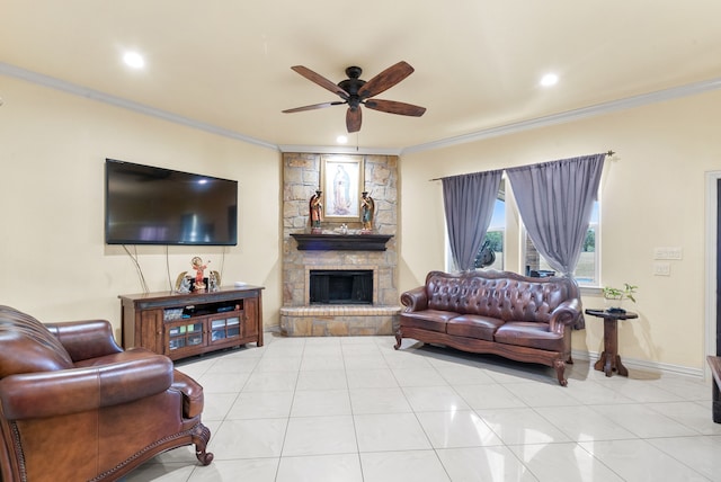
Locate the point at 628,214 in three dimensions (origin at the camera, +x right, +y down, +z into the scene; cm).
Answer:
(301, -30, 383)

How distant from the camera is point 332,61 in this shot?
118 inches

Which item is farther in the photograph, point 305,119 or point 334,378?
point 305,119

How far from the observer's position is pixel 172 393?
202 centimetres

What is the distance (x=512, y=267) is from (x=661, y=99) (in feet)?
7.96

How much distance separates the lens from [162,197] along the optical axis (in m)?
4.13

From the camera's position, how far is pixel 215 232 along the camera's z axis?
185 inches

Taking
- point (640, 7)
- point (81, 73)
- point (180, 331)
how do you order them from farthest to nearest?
point (180, 331)
point (81, 73)
point (640, 7)

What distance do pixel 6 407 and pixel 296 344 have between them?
11.2ft

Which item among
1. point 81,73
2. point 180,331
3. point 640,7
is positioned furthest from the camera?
point 180,331

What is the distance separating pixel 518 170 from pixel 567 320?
6.66 ft

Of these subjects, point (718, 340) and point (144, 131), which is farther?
point (144, 131)

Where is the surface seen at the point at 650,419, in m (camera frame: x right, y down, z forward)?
(2.24, 1.38, 2.62)

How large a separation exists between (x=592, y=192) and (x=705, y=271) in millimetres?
1284

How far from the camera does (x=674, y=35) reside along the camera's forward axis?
104 inches

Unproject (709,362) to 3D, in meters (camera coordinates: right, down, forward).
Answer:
(2.66, 0.92, 2.60)

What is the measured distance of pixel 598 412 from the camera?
2744 mm

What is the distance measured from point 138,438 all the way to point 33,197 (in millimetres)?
2758

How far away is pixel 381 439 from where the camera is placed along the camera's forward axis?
2359 millimetres

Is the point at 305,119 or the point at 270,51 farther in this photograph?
the point at 305,119

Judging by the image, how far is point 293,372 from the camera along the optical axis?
3660 millimetres

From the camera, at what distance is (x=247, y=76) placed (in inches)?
129

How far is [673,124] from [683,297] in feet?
5.94
